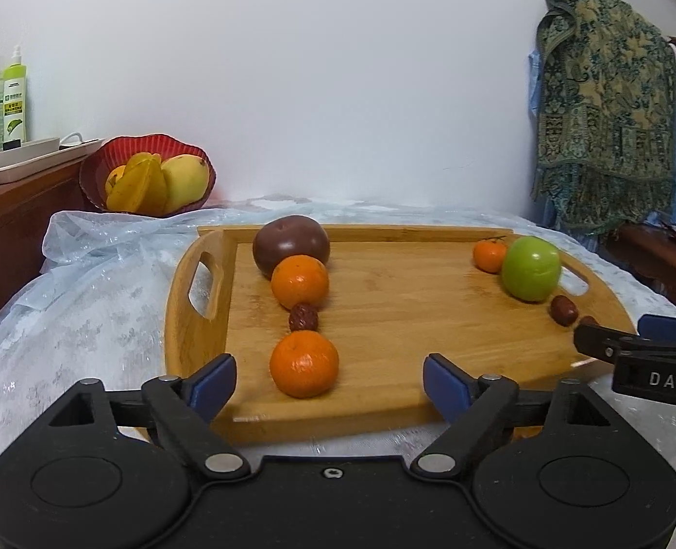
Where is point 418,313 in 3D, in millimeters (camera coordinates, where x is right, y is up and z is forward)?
(63, -30, 278)

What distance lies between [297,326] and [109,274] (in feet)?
0.726

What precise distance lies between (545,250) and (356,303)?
17.5cm

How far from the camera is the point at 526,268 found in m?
0.286

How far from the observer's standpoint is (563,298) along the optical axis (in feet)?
0.896

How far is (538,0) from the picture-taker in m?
0.583

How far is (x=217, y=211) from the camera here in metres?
0.456

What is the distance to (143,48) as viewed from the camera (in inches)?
20.22

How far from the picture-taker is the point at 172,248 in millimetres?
362

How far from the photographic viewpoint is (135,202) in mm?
421

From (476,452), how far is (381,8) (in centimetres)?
75.1

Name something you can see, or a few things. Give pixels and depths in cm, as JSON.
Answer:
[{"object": "wooden tray", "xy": [387, 369], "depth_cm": 21.7}]

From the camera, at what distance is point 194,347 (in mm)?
194

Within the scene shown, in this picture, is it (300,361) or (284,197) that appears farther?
(284,197)

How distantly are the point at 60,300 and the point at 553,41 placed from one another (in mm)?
986

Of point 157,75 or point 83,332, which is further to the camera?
point 157,75

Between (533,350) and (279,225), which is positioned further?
(279,225)

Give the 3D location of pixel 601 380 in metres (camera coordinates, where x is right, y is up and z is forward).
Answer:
(0.200, -0.080, 0.212)
